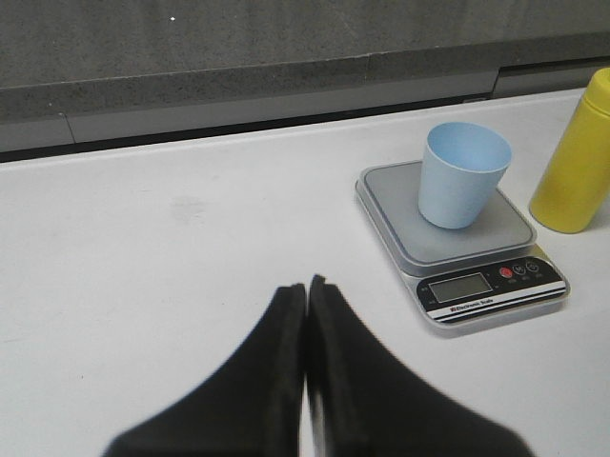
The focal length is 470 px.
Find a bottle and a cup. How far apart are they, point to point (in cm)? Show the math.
Bottle: pixel (573, 189), depth ≈ 47.4 cm
Cup: pixel (467, 156), depth ≈ 45.8 cm
Offset in the image plane ≈ 11.6 cm
Depth offset = 47.4 - 45.8 = 1.6 cm
Straight-line distance = √(offset in the image plane² + depth offset²) = √(11.6² + 1.6²) = 11.7 cm
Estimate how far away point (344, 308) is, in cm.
10.5
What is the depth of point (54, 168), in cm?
56.2
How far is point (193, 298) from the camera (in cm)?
43.3
